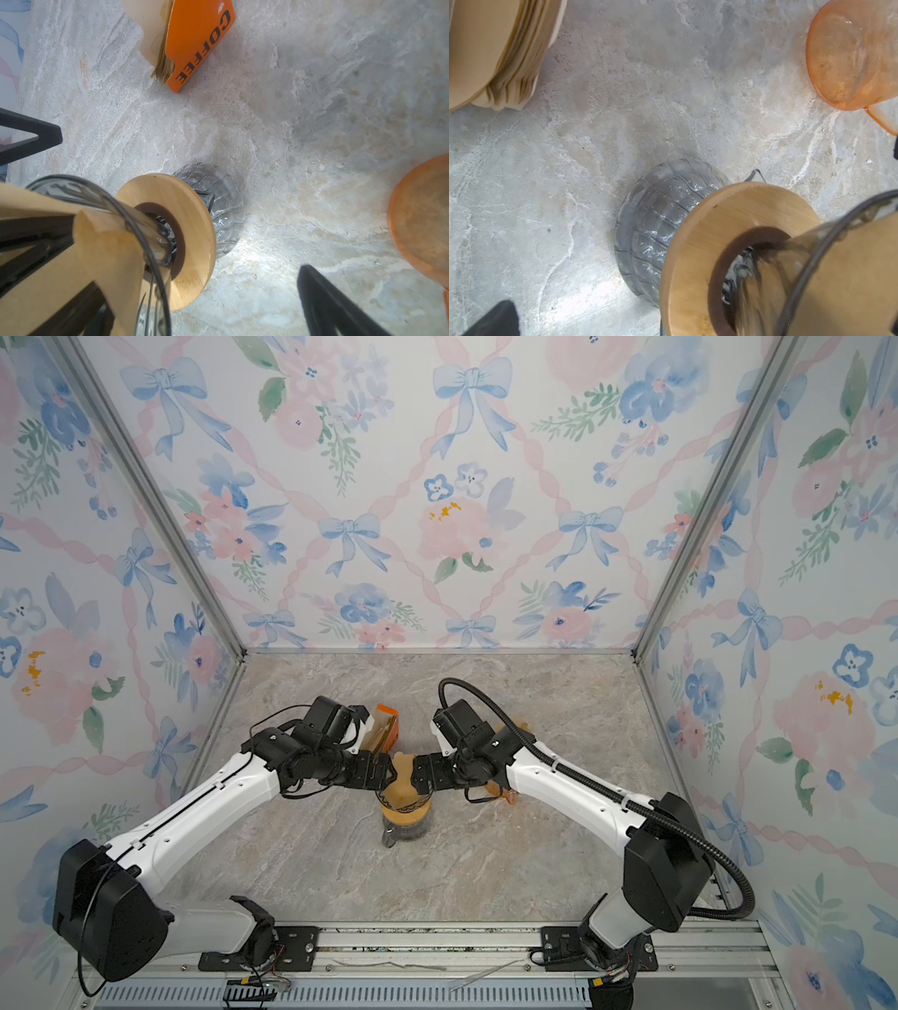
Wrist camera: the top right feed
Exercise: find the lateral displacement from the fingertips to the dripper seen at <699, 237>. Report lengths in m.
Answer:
0.019 m to the right.
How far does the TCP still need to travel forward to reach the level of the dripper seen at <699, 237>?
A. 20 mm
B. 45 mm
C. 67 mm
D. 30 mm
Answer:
B
